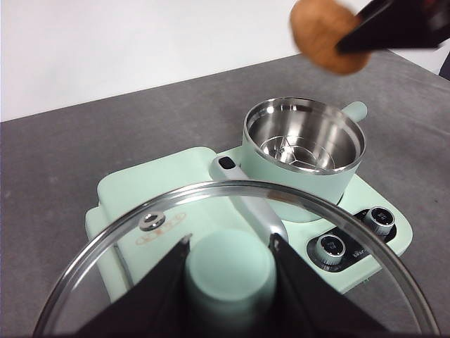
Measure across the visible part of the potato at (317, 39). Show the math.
Real span ≈ 4.3 cm
Edge pixels: (297, 46), (354, 27)
Span in the image = √((354 − 297)² + (46 − 27)²) = 60 px
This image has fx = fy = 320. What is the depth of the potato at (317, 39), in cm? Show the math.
Depth = focal length × real span / span in the image = 320 × 4.3 / 60 = 22.9 cm
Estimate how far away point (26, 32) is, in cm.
53.7
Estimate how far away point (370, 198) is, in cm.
45.5
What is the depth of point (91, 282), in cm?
39.1
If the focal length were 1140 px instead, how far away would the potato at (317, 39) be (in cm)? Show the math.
Depth = focal length × real span / span in the image = 1140 × 4.3 / 60 = 81.7 cm
